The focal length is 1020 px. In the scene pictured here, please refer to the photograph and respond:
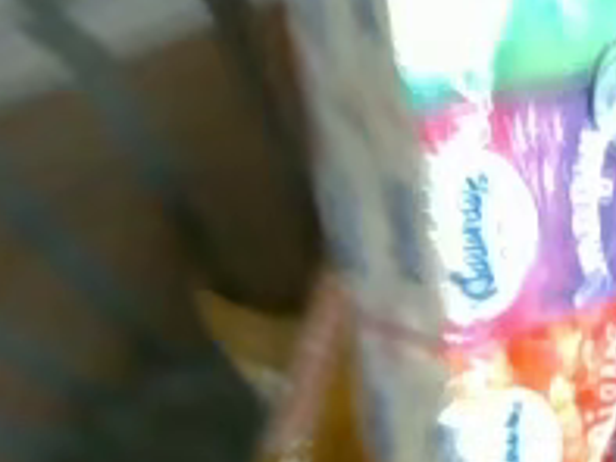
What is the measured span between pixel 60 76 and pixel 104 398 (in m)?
0.177

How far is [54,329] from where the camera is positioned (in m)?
0.367

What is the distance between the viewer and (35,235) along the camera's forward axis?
32.1 cm

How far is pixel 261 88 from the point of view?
0.969 feet

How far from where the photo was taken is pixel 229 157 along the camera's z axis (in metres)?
0.318

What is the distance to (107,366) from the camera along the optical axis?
1.315 ft

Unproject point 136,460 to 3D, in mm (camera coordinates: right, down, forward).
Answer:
(-61, 86, 405)

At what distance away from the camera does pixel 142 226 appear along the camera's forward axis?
0.333 metres

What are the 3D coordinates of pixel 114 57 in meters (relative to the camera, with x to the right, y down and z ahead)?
(-0.045, -0.042, 0.270)

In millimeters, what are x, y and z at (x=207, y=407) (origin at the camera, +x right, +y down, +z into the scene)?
(-35, 67, 404)

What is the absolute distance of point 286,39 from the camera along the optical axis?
0.281 meters

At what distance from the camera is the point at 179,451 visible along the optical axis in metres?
0.401

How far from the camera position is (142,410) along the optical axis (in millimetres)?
410
